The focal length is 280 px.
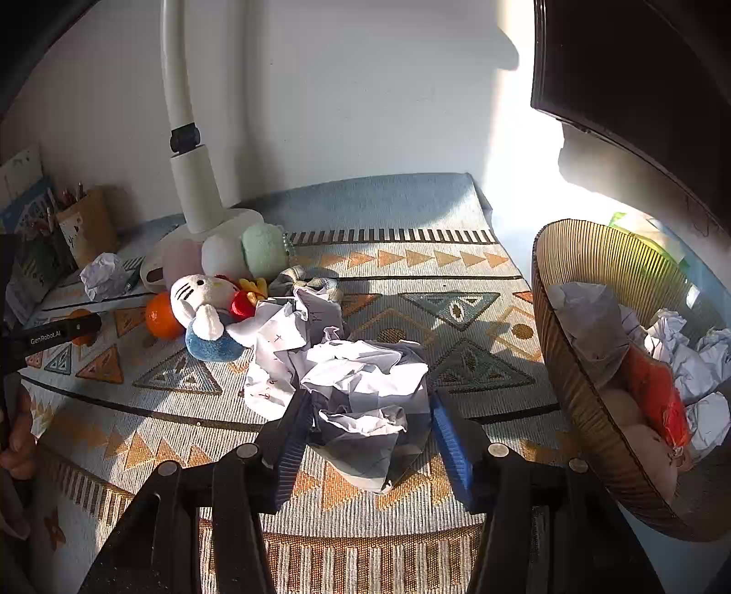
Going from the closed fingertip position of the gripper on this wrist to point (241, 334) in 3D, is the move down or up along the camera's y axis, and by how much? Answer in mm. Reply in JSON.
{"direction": "up", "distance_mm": 31}

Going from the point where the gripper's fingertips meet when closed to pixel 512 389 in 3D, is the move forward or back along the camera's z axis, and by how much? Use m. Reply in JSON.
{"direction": "forward", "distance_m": 0.025}

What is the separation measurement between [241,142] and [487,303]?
33.4 centimetres

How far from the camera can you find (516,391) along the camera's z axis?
153 mm

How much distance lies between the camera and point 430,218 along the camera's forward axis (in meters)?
0.302

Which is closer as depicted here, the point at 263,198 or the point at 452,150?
the point at 452,150

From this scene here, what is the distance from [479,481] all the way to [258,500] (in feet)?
0.194

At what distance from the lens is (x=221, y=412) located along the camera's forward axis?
14.6 cm

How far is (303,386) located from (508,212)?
36.8 cm

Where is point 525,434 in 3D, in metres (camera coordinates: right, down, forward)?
(0.089, 0.063, 0.133)

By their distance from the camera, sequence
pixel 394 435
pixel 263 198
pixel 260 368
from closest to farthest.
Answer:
pixel 394 435 < pixel 260 368 < pixel 263 198

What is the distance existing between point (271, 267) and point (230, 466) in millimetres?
179

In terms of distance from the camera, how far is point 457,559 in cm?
9.1

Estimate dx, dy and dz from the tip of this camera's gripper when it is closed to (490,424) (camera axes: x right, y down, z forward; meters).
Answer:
(0.067, 0.019, 0.010)

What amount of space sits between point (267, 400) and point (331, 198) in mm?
271

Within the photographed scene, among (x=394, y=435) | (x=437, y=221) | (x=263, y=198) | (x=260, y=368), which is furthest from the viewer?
(x=263, y=198)

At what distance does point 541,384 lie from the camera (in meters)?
0.155

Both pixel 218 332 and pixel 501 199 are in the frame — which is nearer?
pixel 218 332

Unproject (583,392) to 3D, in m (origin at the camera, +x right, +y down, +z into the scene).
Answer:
(0.079, 0.025, 0.079)

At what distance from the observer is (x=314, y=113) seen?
256mm

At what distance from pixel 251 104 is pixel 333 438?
0.356 m

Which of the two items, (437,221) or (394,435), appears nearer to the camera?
(394,435)

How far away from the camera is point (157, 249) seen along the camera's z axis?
0.257 metres

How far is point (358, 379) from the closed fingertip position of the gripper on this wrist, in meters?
0.028

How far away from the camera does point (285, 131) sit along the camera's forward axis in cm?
27.0

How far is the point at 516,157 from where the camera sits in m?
0.285

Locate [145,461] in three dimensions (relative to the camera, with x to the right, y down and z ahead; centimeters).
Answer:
(-13.7, 8.4, 11.6)
